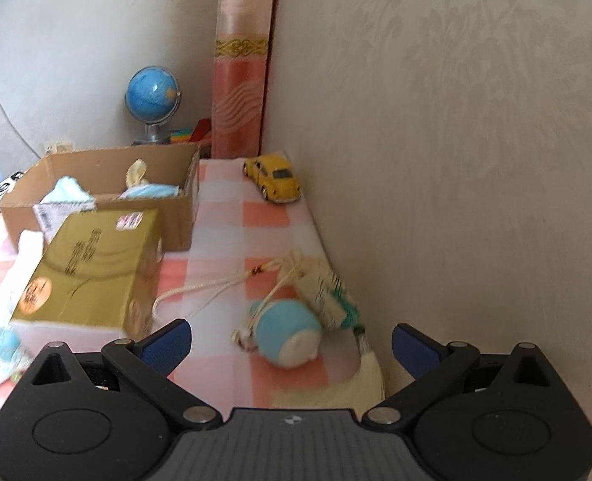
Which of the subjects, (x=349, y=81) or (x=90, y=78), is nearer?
(x=349, y=81)

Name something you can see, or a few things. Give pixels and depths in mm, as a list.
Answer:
- globe [153,94]: 904 mm
- cream sachet [325,293]: 204 mm
- blue-and-white plush ball [289,333]: 192 mm
- wall [472,174]: 129 mm
- yellow toy car [274,178]: 392 mm

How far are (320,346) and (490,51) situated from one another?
22.4 cm

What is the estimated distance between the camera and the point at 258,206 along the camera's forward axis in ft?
1.278

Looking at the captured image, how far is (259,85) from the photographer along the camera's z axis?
79.1 centimetres

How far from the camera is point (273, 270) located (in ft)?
0.969

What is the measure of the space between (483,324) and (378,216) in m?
0.120

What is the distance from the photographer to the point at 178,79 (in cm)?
106.3

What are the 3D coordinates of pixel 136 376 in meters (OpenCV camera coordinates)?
(-0.040, 0.034, 0.066)

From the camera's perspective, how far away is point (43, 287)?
0.163m

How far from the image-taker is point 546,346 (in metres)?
0.084

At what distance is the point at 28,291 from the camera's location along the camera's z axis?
0.517 ft

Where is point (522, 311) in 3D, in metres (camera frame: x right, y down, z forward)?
(0.090, 0.027, 0.098)

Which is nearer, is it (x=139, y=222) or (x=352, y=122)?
(x=139, y=222)

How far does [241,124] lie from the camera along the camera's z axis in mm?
839

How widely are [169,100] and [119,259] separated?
3.158 feet

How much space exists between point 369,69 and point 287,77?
375 millimetres

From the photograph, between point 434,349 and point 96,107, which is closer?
point 434,349
